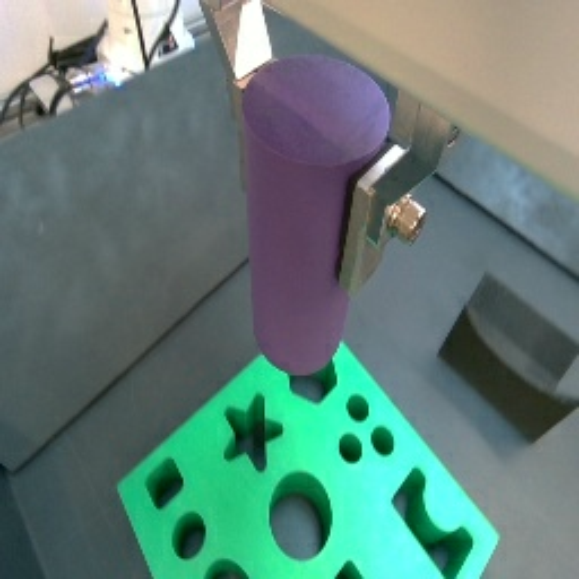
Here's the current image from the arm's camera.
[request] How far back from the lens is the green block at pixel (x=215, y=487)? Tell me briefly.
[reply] Estimated at 296 millimetres.
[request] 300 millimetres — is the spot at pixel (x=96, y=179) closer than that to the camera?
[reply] nope
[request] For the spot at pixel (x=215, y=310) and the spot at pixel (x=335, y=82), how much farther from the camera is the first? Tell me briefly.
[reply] The spot at pixel (x=215, y=310) is farther by 317 millimetres.
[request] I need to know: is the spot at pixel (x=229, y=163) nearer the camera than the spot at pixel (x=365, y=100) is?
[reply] nope
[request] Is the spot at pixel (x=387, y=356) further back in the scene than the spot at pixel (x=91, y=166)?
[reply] yep
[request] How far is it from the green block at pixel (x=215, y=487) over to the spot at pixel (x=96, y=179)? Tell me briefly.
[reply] About 261 millimetres apart.
